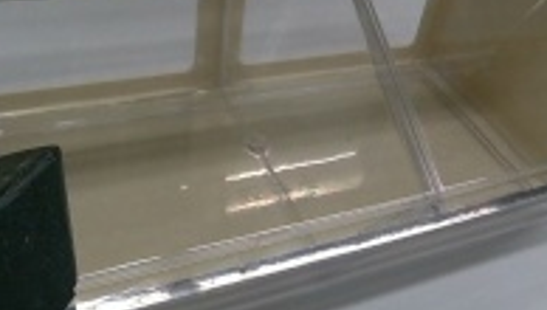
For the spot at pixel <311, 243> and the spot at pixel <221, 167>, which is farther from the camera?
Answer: the spot at pixel <221, 167>
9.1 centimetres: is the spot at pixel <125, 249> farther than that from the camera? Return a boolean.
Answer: true
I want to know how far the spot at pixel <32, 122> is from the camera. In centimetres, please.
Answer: 25.9 centimetres
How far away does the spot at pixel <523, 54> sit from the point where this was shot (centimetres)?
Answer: 27.8 centimetres
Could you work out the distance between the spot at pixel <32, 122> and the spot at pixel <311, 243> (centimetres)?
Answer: 15.9 centimetres
